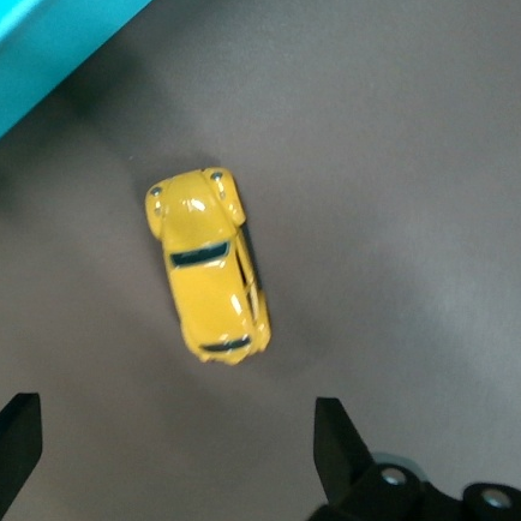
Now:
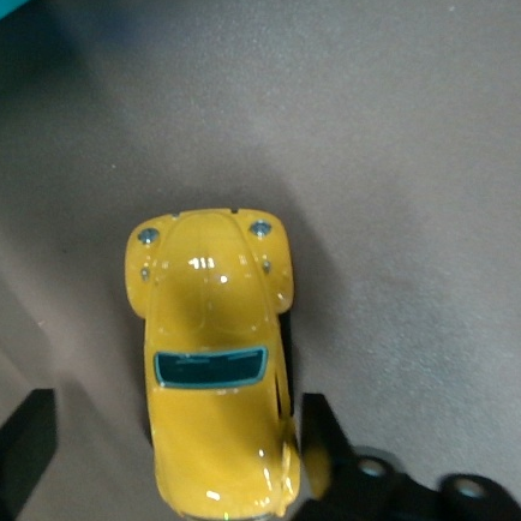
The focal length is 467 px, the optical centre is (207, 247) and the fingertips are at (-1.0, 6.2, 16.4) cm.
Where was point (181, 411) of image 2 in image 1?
[187, 281]
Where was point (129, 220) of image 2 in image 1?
[144, 187]
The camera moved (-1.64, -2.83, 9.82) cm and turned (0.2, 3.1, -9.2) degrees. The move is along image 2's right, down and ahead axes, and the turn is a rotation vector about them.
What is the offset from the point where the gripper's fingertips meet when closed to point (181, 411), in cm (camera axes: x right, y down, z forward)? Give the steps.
Match in image 1: (187, 281)
Lens distortion: small
Corrected for the turn = (187, 281) rotated by (-0.2, -3.1, 9.2) degrees = (156, 277)
Disparity in y = 277 − 411 = -134 px
Pixels from centre = 277 − 247 = 30 px
Depth = (focal length × move down − pixels from centre × move ahead) ÷ disparity = (467 × (-2.83) − 30 × 9.82) ÷ (-134) = (-1321.61 − 294.6) ÷ (-134) = -1616.21 ÷ (-134) = 12.1 cm
Right of the camera = (x − centre x) × depth ÷ focal length = (181 − 207) × 12.1 ÷ 467 = -0.7 cm
Down from the camera = (y − centre y) × depth ÷ focal length = (411 − 247) × 12.1 ÷ 467 = 4.2 cm
Offset = (right, down, depth) − fingertips = (-0.7, 4.2, 12.1) − (-1.0, 6.2, 16.4) = (0.3, -2.0, -4.3) cm
If I closed now, would that point be between the fingertips? no
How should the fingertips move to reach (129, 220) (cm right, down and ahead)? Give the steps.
Match in image 1: (144, 187)
Lens distortion: small
Corrected for the turn = (144, 187) rotated by (-0.2, -3.1, 9.2) degrees = (129, 177)
Disparity in y = 177 − 220 = -43 px
Pixels from centre = 177 − 247 = -70 px
Depth = (focal length × move down − pixels from centre × move ahead) ÷ disparity = (467 × (-2.83) − (-70) × 9.82) ÷ (-43) = (-1321.61 − (-687.4)) ÷ (-43) = -634.21 ÷ (-43) = 14.7 cm
Right of the camera = (x − centre x) × depth ÷ focal length = (129 − 207) × 14.7 ÷ 467 = -2.5 cm
Down from the camera = (y − centre y) × depth ÷ focal length = (220 − 247) × 14.7 ÷ 467 = -0.8 cm
Offset = (right, down, depth) − fingertips = (-2.5, -0.8, 14.7) − (-1.0, 6.2, 16.4) = (-1.5, -7.0, -1.7) cm
If I closed now, would that point be between the fingertips? no
